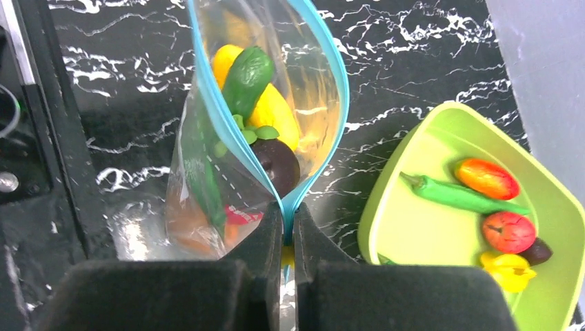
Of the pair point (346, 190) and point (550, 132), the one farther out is point (550, 132).
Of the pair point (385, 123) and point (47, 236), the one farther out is point (385, 123).
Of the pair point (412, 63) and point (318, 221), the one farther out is point (412, 63).
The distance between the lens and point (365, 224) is 0.385 meters.
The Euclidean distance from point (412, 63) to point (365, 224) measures 0.292 meters.
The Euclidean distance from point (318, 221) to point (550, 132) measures 0.458 meters.
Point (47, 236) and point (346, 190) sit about 0.371 meters from each other.
